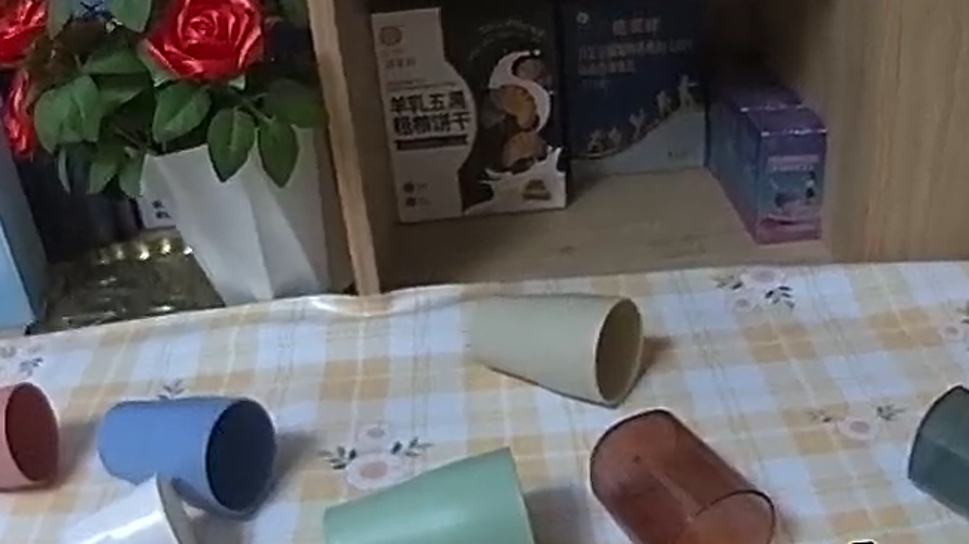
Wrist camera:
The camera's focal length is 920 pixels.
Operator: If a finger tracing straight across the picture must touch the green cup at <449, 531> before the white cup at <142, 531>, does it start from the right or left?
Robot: Right.
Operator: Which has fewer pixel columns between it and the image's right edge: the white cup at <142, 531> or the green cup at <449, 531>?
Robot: The green cup.
